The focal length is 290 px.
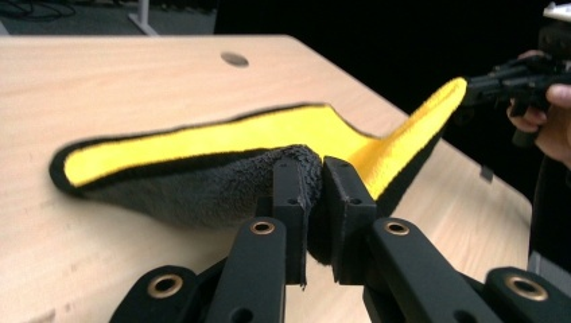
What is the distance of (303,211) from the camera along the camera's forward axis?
0.078 meters

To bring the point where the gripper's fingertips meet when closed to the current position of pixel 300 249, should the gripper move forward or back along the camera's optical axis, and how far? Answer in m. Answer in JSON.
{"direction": "back", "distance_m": 0.033}

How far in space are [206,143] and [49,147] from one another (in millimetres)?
135

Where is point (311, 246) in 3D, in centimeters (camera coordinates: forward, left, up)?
(9.4, -0.9, -2.8)

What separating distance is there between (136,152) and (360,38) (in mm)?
1334

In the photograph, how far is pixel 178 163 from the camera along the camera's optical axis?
0.219 metres

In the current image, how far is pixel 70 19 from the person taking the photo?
1716 mm

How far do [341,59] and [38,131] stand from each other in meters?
1.398

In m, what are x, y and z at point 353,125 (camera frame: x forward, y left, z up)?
(0.478, -0.114, 0.058)

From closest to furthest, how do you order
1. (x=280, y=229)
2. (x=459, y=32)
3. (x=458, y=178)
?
1. (x=280, y=229)
2. (x=458, y=178)
3. (x=459, y=32)

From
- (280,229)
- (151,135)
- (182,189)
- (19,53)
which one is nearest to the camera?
(280,229)

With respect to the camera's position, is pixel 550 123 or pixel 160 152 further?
pixel 550 123

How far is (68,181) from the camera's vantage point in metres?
0.228

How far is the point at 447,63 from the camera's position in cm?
114.1

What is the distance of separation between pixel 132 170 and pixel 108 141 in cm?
6.4

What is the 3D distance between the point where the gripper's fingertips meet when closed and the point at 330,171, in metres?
0.018

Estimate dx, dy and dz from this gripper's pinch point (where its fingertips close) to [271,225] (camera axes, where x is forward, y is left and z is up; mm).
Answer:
(-41, 14, -9)

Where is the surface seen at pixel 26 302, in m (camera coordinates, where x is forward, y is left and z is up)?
(0.168, 0.149, -0.082)

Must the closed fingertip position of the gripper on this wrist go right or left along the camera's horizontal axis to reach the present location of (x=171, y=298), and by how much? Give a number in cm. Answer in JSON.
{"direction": "left", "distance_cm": 3.1}

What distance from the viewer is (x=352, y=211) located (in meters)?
0.077

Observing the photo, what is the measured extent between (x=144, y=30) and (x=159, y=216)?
2070mm

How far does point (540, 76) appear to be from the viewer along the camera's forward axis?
316mm

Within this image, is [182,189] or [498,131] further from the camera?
[498,131]

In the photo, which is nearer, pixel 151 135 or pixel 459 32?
pixel 151 135

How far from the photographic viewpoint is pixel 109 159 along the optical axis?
254mm

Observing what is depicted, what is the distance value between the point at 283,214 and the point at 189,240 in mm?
178

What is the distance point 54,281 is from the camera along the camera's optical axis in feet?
0.589
